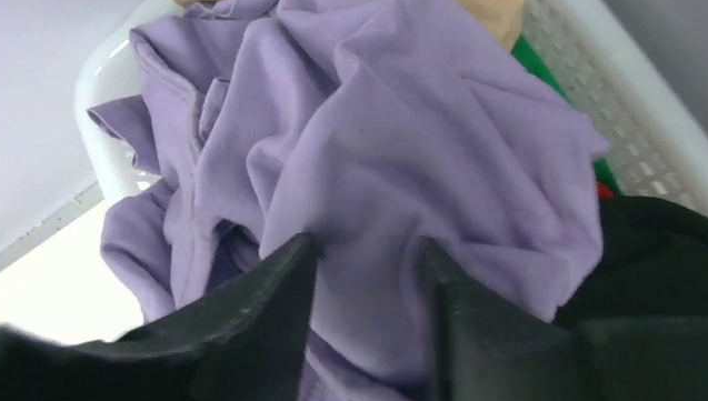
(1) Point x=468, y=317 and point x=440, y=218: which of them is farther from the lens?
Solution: Point x=440, y=218
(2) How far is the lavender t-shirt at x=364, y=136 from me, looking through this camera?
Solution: Roughly 6 inches
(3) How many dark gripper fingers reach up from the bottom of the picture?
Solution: Two
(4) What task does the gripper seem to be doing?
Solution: Handling laundry at a basket
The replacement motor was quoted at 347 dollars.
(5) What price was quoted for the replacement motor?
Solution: The replacement motor was quoted at 347 dollars.
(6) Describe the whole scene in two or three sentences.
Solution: A crumpled lavender piece of fabric lies over a white plastic basket, with black cloth and bits of tan, green and red showing around it. Two dark, blurry gripper fingers reach in from the bottom of the view.
